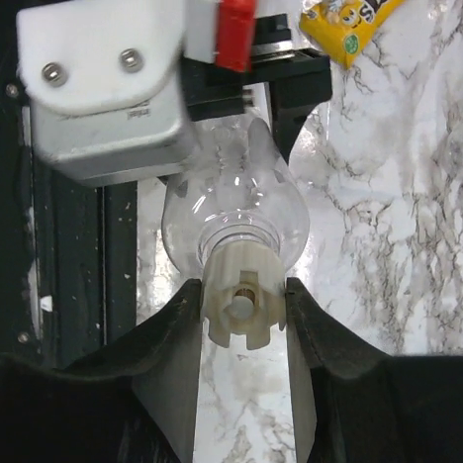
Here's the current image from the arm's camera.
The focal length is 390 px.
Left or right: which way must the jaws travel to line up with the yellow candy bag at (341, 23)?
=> right
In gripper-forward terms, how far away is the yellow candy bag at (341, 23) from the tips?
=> 270 mm
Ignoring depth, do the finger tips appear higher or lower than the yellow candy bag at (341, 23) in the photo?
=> lower
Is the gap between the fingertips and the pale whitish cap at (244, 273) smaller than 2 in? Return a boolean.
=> true
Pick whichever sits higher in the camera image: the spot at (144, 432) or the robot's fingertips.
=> the robot's fingertips
